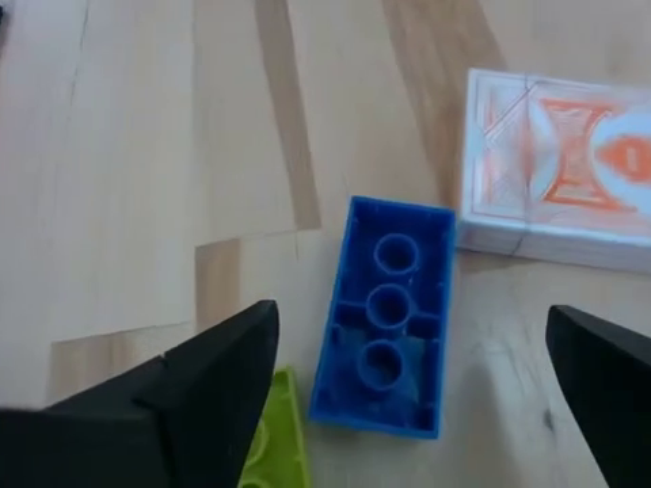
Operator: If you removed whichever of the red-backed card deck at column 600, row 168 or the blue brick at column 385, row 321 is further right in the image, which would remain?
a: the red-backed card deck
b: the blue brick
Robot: b
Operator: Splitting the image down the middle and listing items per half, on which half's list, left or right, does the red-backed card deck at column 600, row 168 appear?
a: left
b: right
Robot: b
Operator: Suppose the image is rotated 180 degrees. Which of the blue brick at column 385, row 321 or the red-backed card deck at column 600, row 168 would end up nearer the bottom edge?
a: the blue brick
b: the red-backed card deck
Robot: b
